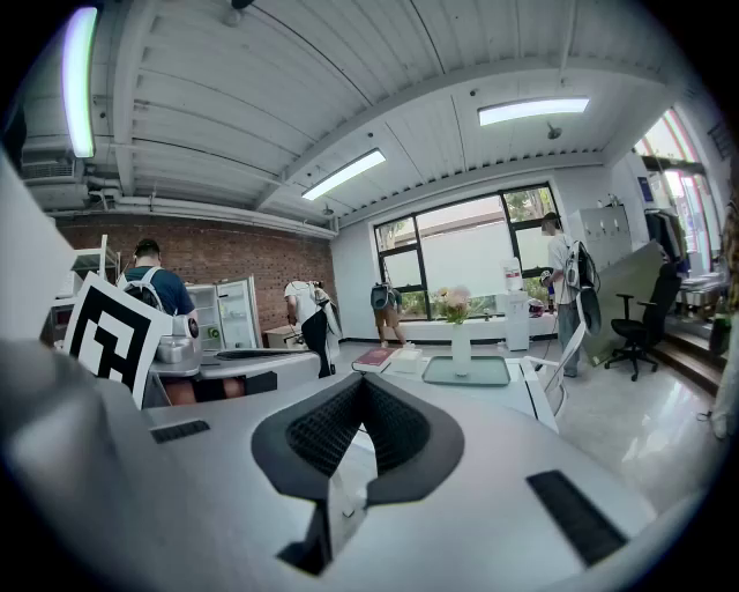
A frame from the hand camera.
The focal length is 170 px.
How far is the spot at pixel 452,248 from where the picture was taken? Use meters. Answer: I'd say 3.08 m.
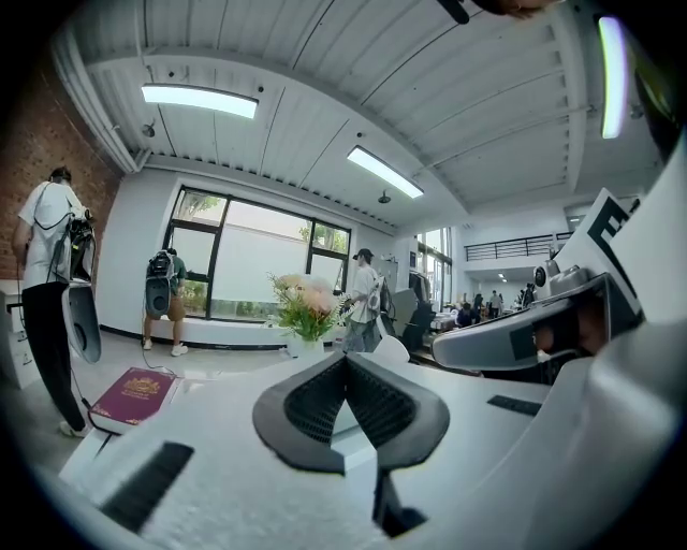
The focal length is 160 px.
How far is the spot at pixel 237,326 from where the picture was taken? Use meters. Answer: I'd say 2.24 m.
